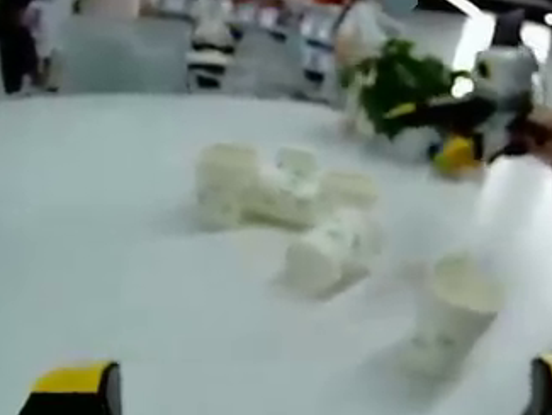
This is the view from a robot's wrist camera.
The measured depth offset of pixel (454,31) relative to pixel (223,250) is 4256 mm.
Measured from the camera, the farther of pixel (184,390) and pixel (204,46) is pixel (204,46).
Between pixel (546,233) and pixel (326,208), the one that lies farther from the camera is pixel (546,233).
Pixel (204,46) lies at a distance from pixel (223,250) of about 4002 mm.
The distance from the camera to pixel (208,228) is 420 mm.
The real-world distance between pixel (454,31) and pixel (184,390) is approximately 5954 mm.
